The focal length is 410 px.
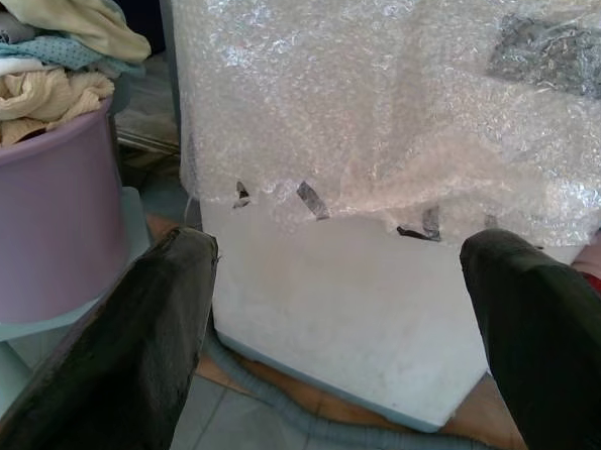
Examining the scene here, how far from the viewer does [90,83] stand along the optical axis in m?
0.47

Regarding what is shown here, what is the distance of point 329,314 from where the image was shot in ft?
2.15

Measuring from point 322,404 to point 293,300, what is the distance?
320 millimetres

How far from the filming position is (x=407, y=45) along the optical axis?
0.33 m

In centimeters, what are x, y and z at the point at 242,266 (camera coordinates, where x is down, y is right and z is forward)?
(6.9, -9.4, 67.2)

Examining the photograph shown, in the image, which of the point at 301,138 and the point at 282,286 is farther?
the point at 282,286

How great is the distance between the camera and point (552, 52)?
310mm

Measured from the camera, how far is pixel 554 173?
1.141 ft

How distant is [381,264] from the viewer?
20.80 inches

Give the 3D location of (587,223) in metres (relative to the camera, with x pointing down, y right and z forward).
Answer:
(-0.001, 0.255, 0.353)

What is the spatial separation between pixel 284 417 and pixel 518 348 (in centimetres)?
85.2

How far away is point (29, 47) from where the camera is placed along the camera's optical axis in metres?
0.42

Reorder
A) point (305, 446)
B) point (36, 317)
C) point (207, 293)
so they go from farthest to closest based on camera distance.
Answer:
point (305, 446) → point (36, 317) → point (207, 293)

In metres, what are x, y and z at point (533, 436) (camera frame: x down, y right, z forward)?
(0.039, 0.043, 0.074)

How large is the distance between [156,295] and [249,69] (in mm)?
380

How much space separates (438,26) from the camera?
322mm

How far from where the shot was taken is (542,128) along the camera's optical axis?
337mm

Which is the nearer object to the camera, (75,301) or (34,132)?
(34,132)

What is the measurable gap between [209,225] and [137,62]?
0.25 meters

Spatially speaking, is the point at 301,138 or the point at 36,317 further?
the point at 36,317

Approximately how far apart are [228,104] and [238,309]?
0.45m

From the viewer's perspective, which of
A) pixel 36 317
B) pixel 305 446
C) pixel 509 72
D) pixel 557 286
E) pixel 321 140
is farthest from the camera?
pixel 305 446

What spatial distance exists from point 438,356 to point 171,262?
626mm
